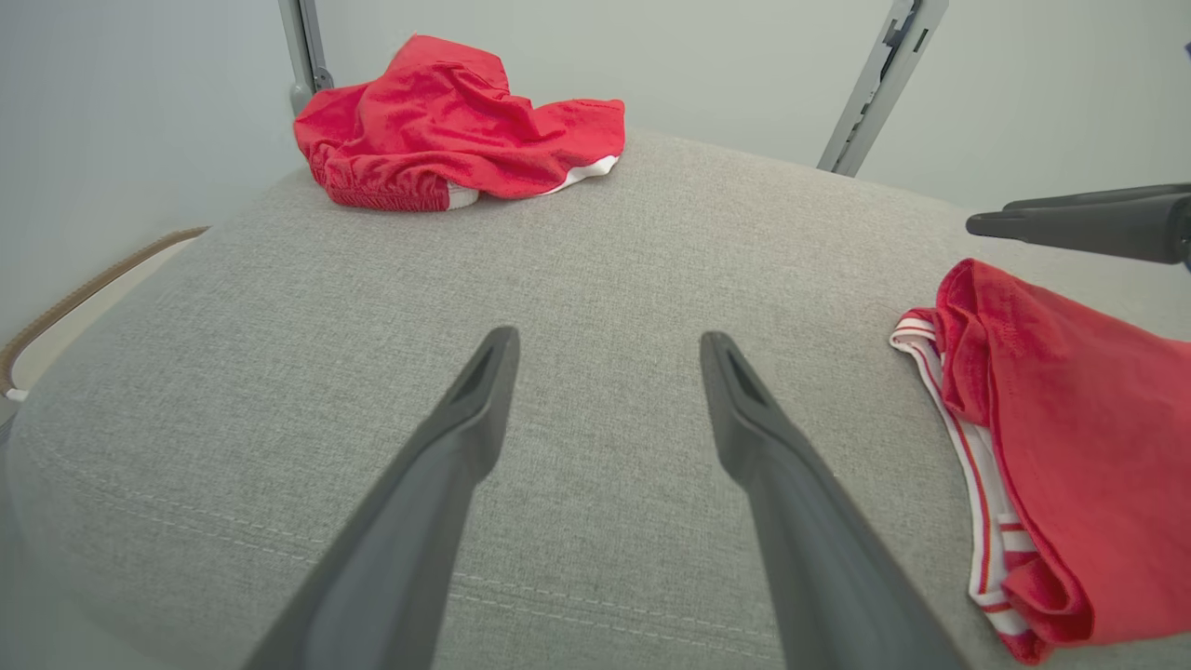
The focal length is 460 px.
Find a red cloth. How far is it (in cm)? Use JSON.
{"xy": [423, 128], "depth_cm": 31.1}
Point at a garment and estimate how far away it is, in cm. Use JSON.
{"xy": [1056, 384], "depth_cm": 22.7}
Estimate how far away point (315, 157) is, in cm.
31.7
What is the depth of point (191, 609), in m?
0.176
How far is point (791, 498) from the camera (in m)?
0.065
